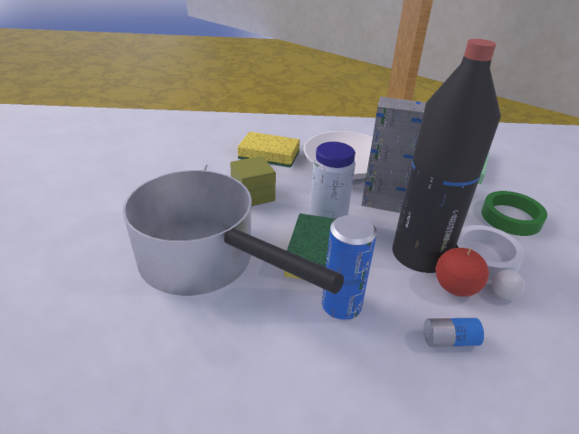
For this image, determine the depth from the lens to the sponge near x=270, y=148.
approximately 33.9 inches

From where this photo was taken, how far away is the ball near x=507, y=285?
approximately 22.6 inches

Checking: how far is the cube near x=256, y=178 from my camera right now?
approximately 28.4 inches

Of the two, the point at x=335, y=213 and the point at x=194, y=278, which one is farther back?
the point at x=335, y=213

